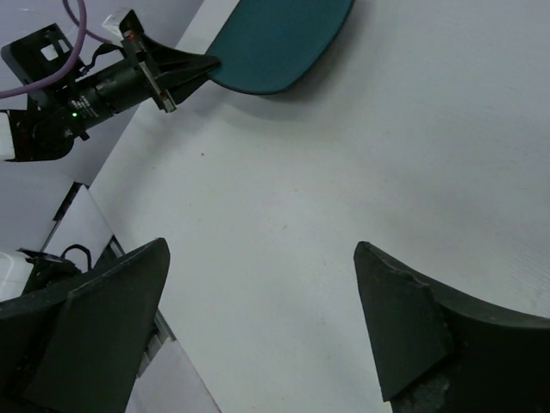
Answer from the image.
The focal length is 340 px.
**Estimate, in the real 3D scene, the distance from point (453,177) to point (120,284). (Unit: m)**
0.291 m.

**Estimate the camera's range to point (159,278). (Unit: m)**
0.140 m.

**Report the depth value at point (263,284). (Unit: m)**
0.381 m.

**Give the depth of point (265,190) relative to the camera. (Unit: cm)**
42.0 cm.

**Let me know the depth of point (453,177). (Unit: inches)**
11.9 in.

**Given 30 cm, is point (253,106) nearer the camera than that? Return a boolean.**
False

